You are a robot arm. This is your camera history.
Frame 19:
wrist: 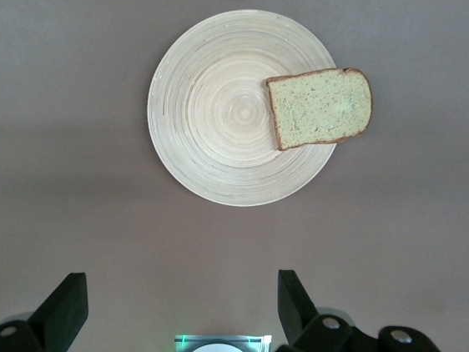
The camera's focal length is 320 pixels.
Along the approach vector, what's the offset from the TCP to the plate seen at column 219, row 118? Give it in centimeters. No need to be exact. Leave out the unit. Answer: 37
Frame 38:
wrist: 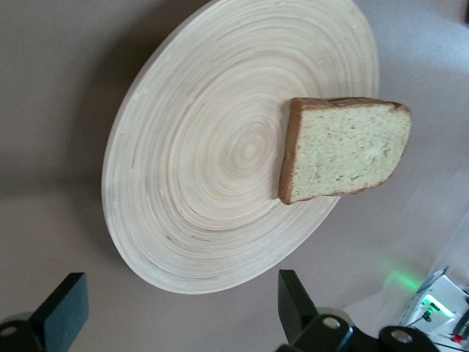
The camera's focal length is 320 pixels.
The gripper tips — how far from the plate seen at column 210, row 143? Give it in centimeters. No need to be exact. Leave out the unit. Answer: 14
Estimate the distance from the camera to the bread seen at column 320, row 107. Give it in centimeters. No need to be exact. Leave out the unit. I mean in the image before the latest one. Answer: 48
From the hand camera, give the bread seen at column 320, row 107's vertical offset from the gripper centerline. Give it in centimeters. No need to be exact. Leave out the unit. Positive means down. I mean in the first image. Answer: -11
